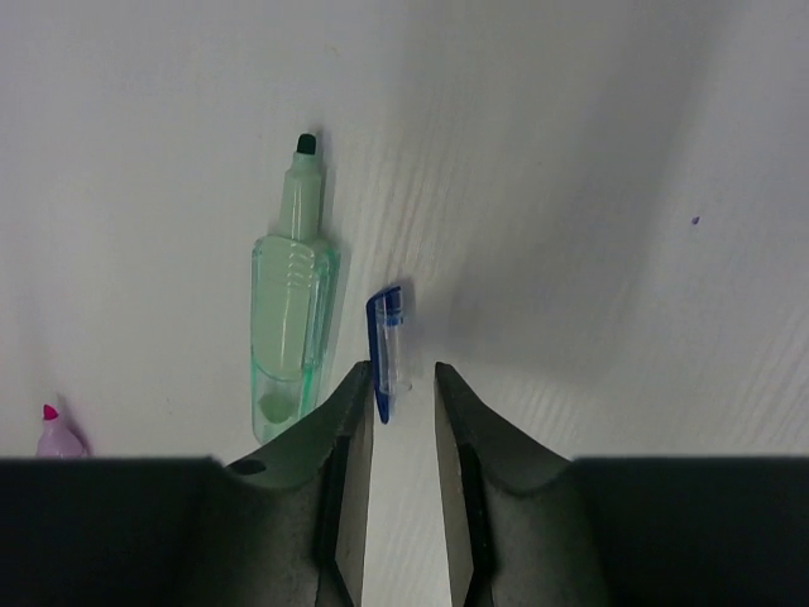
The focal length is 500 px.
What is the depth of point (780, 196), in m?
0.118
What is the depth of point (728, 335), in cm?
13.2
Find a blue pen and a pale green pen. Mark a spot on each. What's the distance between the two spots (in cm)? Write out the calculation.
Blue pen: at (386, 306), depth ≈ 15.5 cm
Pale green pen: at (296, 266), depth ≈ 15.3 cm
Difference across the image ≈ 3.0 cm
Depth difference = 15.5 - 15.3 = 0.2 cm
Straight-line distance = √(difference across the image² + depth difference²) = √(3.0² + 0.2²) = 3.0 cm
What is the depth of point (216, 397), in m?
0.197
